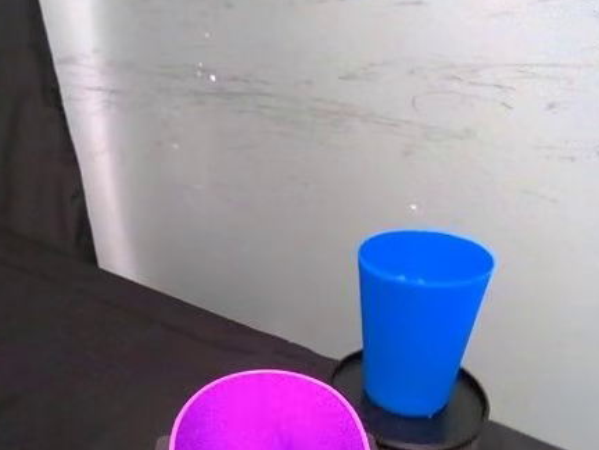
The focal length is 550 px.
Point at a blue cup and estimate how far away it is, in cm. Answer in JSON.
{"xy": [447, 286], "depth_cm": 23.5}
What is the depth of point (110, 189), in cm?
105.0
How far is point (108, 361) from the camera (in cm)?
49.1
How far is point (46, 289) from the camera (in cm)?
61.5
